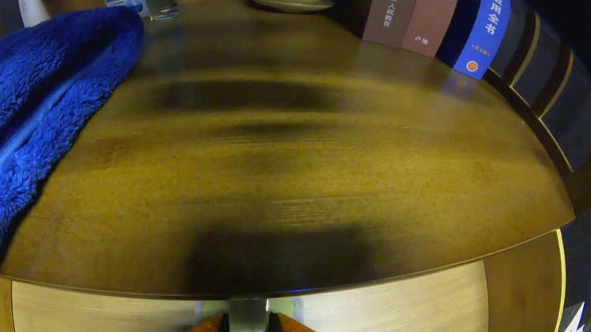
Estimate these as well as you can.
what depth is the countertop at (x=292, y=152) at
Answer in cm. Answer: 9.7 cm
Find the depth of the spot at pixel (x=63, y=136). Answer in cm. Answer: 8.1 cm
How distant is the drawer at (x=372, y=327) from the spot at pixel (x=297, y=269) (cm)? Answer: 15.2 cm
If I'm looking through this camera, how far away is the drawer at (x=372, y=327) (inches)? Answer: 6.2 in
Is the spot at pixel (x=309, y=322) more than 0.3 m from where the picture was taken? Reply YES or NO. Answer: NO
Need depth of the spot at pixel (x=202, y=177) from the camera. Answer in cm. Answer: 8.5 cm
